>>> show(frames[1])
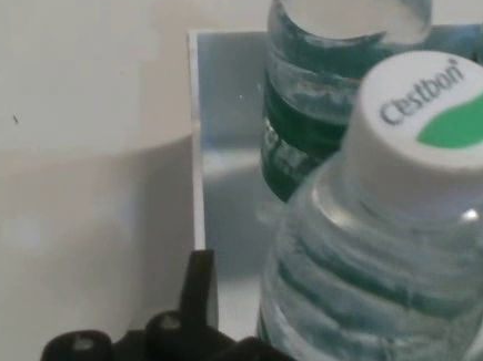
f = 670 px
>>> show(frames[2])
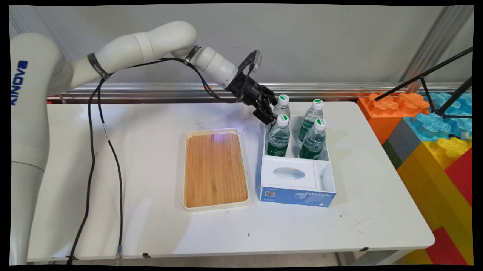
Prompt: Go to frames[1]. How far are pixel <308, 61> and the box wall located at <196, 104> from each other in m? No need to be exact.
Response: 0.06 meters

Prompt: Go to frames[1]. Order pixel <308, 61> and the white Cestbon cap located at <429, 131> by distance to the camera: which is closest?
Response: the white Cestbon cap located at <429, 131>

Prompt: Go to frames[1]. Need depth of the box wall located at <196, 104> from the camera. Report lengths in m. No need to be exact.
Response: 0.28 meters

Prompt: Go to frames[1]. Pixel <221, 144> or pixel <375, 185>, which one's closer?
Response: pixel <375, 185>

